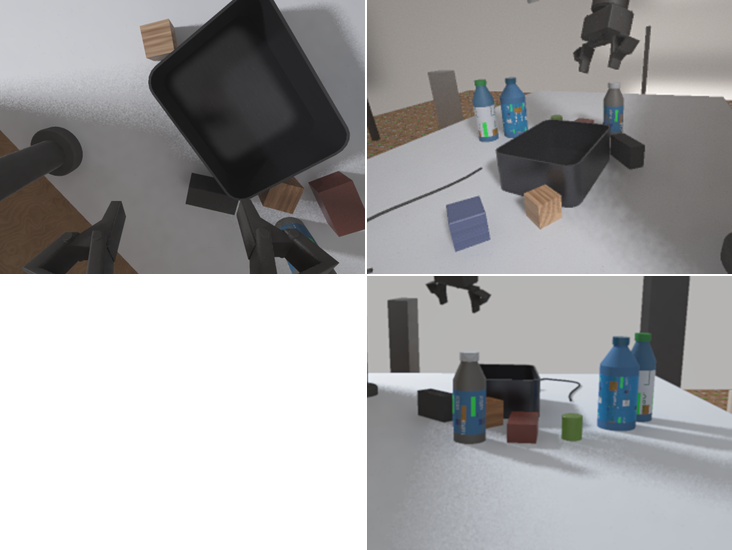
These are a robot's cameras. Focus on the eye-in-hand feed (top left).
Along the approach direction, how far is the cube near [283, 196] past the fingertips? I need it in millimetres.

97 mm

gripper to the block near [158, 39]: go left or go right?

left

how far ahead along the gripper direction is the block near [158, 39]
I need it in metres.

0.197 m

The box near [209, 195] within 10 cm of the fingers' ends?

no

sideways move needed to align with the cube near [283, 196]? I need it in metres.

0.146 m to the right

